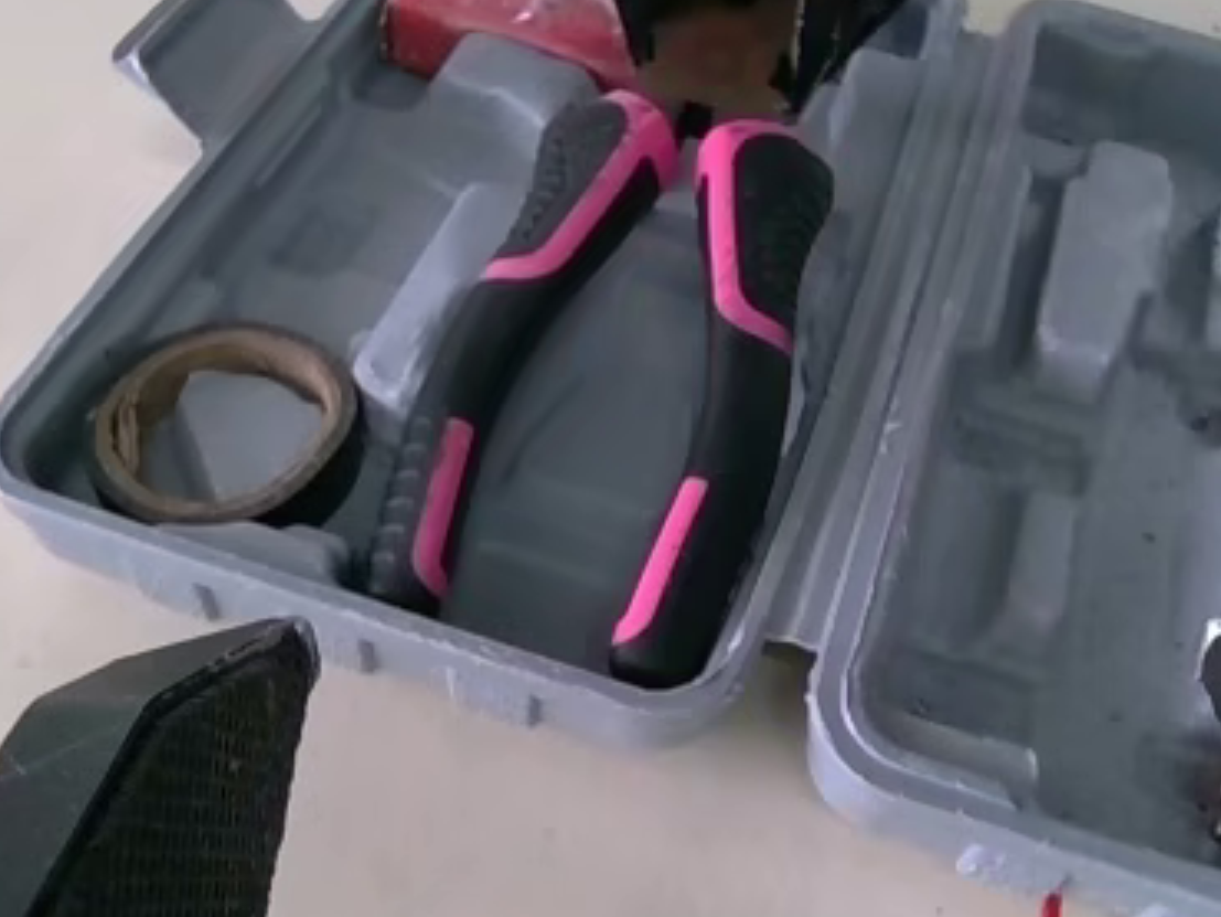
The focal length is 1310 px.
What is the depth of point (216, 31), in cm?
24.1
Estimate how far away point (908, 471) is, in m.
0.208
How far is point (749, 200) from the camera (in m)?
0.214
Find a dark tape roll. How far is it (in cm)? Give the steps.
Position in the image: (302, 494)
Edge pixels: (90, 425), (359, 425)
Apparent size = 359 − 90 = 269 px
True size ≈ 4.2 cm
Depth = focal length × true size ÷ apparent size = 1310 × 4.2 ÷ 269 = 20.5 cm
